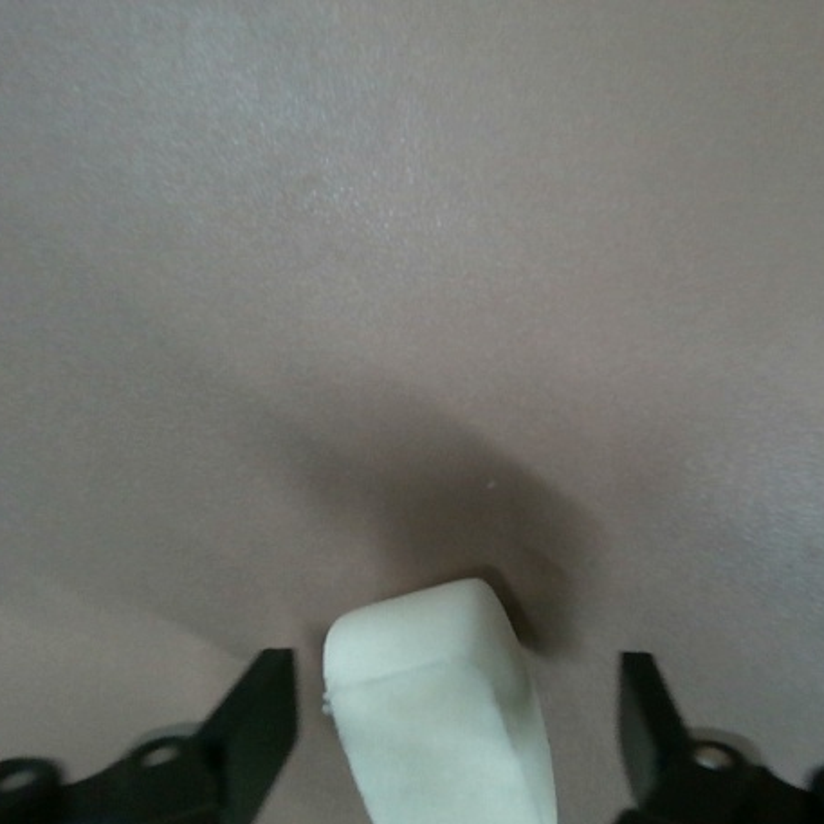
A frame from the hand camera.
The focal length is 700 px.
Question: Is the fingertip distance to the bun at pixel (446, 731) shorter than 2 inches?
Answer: yes

